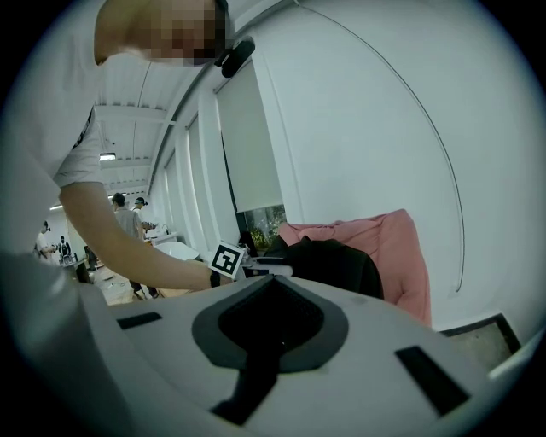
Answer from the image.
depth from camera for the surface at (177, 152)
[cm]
165.4 centimetres
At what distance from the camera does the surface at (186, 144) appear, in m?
1.715 metres
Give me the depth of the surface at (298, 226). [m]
0.669 metres
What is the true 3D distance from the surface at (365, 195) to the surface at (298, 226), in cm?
35.5 centimetres
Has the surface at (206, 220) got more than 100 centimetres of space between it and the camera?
yes
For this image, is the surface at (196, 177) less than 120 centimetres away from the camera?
no
